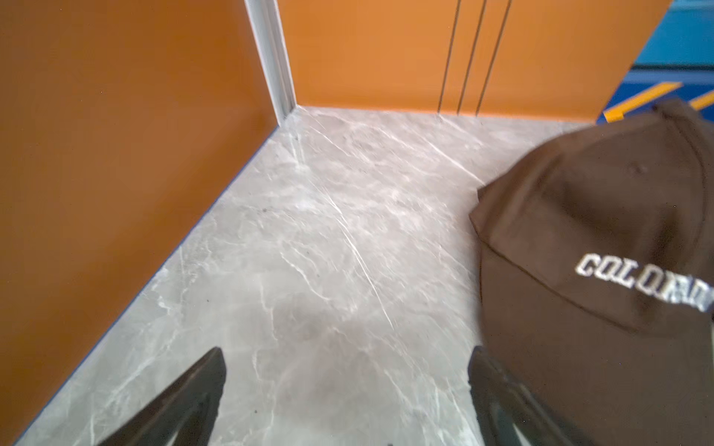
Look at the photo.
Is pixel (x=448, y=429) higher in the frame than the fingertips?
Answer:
No.
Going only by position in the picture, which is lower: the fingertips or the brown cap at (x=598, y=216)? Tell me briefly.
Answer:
In the picture, the fingertips appear lower than the brown cap at (x=598, y=216).
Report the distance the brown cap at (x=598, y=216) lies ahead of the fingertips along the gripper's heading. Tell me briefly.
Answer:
Estimated 10.2 centimetres.
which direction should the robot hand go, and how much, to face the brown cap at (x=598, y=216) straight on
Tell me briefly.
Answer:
Roughly 18.4 centimetres right and 0.6 centimetres up.
